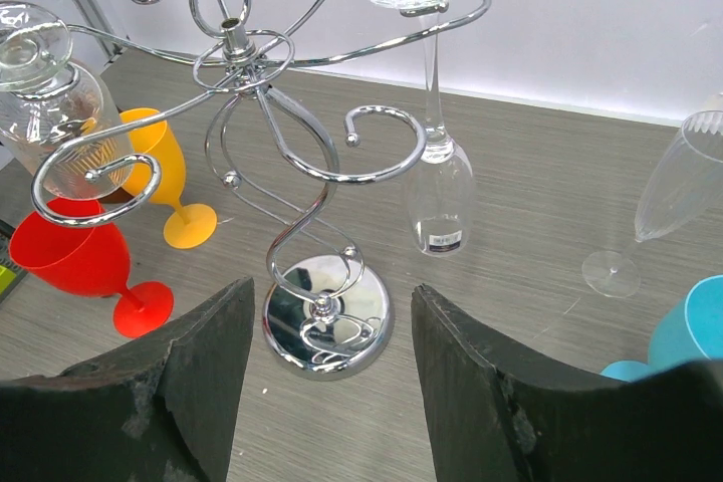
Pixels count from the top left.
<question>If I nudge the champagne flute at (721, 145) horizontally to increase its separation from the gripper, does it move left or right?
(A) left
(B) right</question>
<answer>B</answer>
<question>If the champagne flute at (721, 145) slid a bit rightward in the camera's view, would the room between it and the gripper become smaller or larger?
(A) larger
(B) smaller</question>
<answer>A</answer>
